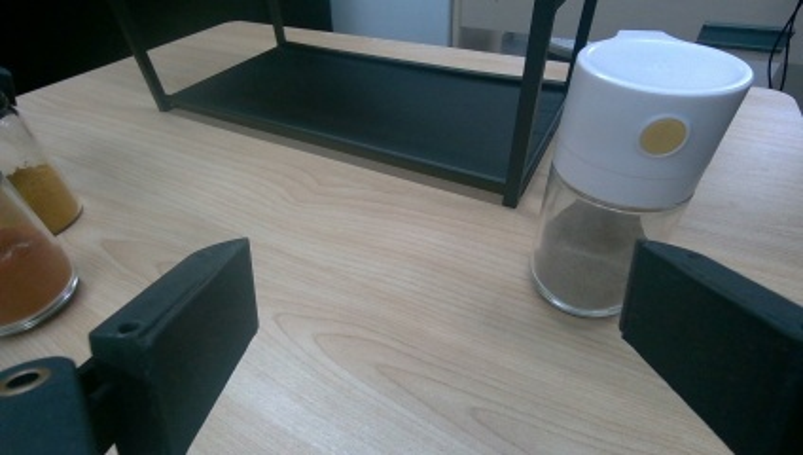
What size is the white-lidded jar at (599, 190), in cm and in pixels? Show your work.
Real size: about 12.1 cm
Opposite edges: (543, 297), (680, 39)
Apparent size = sqrt((680 - 543)^2 + (297 - 39)^2) = 292 px
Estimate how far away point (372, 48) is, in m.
0.583
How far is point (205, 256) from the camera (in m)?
0.083
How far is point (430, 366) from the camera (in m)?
0.187
